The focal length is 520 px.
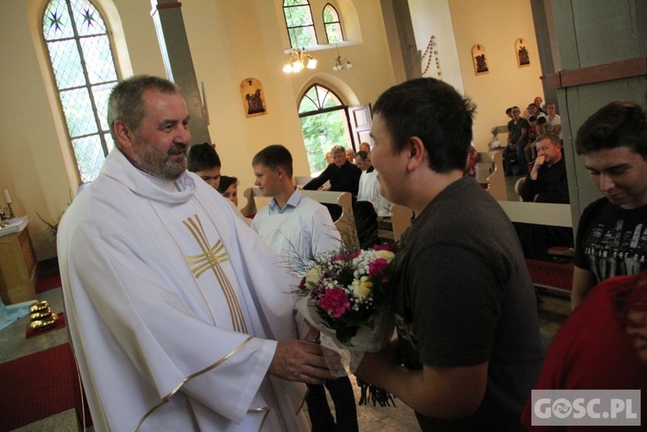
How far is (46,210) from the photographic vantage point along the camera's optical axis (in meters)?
11.0

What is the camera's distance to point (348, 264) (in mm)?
1358

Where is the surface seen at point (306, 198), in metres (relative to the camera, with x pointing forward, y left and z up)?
(3.49, 0.11, 0.12)

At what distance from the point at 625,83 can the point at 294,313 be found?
221 centimetres

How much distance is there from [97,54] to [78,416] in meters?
10.5

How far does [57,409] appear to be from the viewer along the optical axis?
4.01 metres

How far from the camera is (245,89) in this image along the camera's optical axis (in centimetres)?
1237

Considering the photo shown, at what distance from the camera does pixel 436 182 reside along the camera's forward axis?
1.22m

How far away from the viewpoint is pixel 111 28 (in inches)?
477

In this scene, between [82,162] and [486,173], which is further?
[82,162]

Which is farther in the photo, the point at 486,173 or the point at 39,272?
the point at 39,272

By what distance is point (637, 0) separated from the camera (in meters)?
2.74

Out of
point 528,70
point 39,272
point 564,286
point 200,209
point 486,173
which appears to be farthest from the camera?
point 528,70

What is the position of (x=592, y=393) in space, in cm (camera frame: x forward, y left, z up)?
(71, -37, -24)

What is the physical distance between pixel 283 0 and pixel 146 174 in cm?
1471

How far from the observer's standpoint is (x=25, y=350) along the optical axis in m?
5.86

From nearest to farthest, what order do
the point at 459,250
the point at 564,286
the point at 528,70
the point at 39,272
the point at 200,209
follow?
1. the point at 459,250
2. the point at 200,209
3. the point at 564,286
4. the point at 39,272
5. the point at 528,70

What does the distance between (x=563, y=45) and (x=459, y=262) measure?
2.63m

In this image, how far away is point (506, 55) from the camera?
1727 cm

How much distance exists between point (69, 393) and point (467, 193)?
14.0 feet

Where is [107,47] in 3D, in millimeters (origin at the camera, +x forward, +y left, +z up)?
(12266, 5114, 3992)

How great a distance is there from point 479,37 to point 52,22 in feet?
39.8

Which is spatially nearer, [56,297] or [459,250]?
[459,250]
